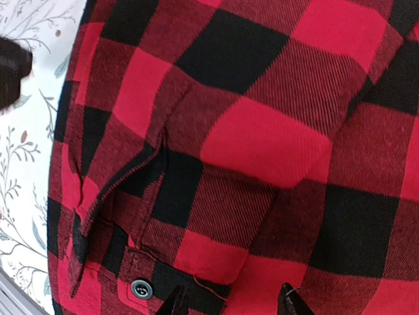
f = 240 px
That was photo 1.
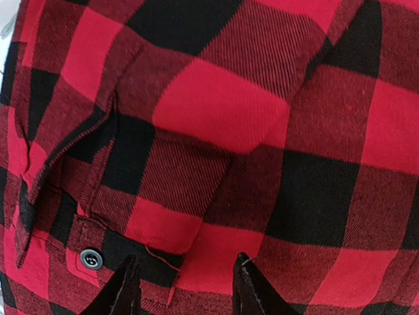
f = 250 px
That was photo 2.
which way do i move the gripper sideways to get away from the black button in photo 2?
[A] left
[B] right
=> [B]
